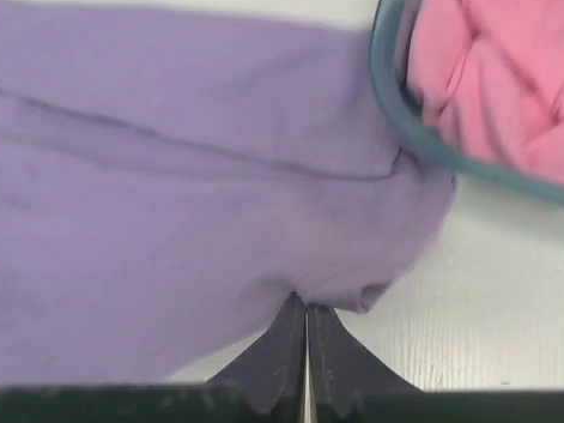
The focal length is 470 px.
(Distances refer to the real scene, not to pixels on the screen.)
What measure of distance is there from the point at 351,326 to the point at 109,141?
23.3 cm

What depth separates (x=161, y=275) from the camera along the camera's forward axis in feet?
1.047

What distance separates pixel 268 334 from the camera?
102 mm

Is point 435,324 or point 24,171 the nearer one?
point 435,324

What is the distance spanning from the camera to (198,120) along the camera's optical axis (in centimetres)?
35.8

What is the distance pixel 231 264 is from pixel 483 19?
240mm

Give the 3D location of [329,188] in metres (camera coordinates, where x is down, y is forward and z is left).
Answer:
(-0.015, 0.324, -0.034)

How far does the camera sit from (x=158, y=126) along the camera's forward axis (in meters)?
0.360

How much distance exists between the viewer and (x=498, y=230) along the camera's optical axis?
308mm

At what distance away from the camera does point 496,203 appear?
0.316m

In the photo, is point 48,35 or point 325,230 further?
point 48,35

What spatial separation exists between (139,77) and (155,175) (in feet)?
0.295

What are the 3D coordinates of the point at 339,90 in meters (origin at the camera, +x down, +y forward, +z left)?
(-0.090, 0.351, -0.044)

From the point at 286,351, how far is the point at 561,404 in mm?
66

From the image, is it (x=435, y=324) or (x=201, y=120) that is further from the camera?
(x=201, y=120)

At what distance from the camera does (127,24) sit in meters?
0.409

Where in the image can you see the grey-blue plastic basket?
[525, 181]

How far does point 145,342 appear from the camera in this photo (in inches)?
12.19
